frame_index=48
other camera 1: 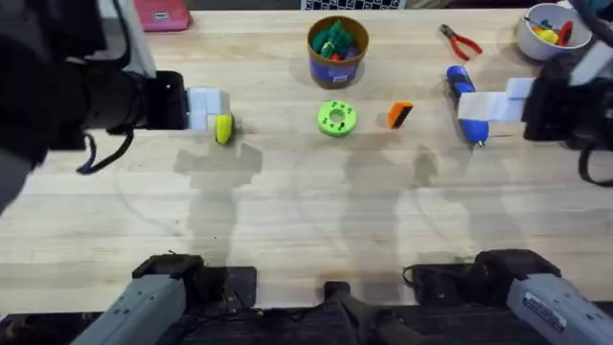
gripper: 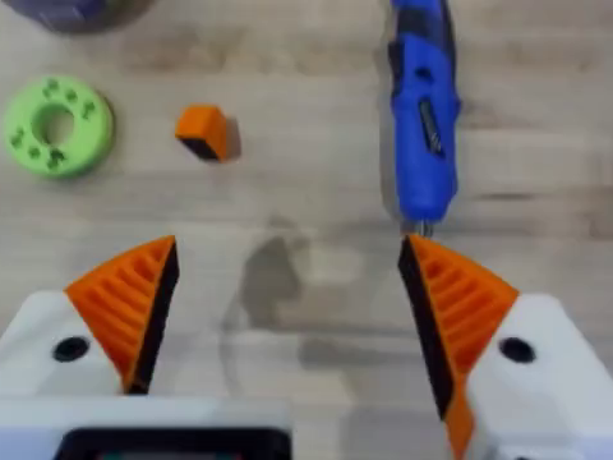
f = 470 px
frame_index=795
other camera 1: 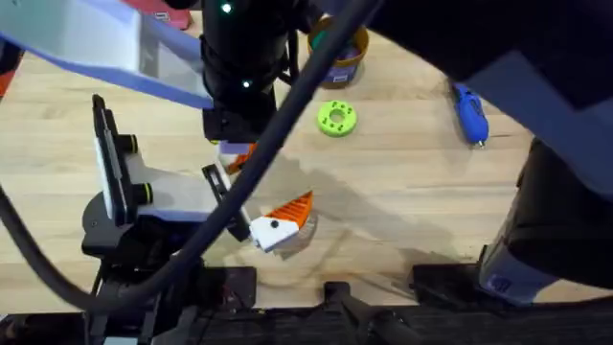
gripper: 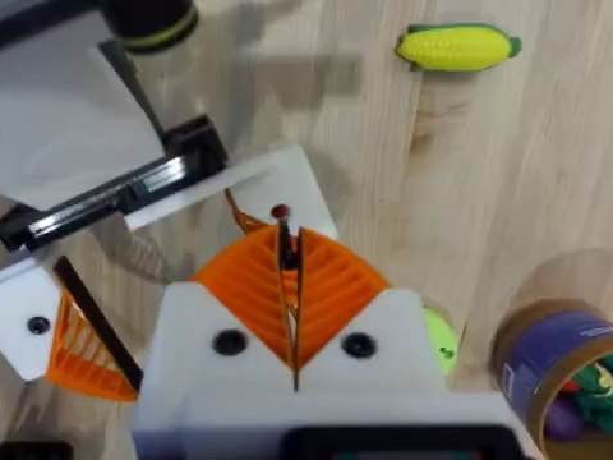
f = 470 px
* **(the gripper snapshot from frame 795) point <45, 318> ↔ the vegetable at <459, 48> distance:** 33 centimetres
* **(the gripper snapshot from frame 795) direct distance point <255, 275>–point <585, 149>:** 39 centimetres
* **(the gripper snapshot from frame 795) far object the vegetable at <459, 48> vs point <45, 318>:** the vegetable at <459, 48>
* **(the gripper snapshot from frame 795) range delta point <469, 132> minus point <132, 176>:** 22 centimetres
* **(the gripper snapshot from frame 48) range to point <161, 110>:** 40 centimetres
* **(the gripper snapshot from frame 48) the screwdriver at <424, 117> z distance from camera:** 36 centimetres
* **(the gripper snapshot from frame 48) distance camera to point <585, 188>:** 40 centimetres
